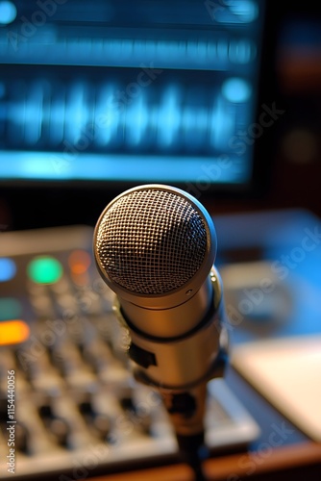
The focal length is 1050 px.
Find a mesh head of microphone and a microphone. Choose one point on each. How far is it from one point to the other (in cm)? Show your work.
Mesh head of microphone: pixel (152, 240), depth ~ 42.8 cm
Microphone: pixel (165, 296), depth ~ 43.4 cm
Offset across the image ~ 2.4 cm
Depth offset = 43.4 - 42.8 = 0.6 cm
Straight-line distance = sqrt(offset across the image**2 + depth offset**2) = sqrt(2.4**2 + 0.6**2) = 2.5 cm
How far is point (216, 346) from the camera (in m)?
0.477
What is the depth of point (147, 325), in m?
0.454
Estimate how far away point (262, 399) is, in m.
0.642
